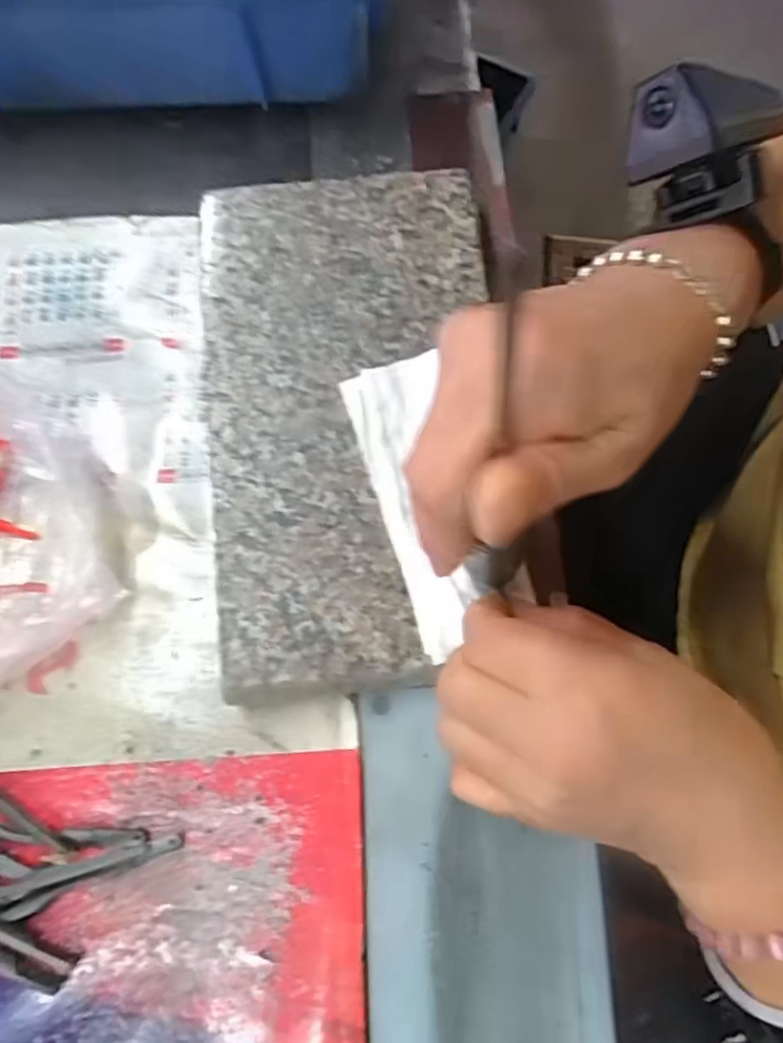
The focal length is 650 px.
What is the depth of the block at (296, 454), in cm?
30.2
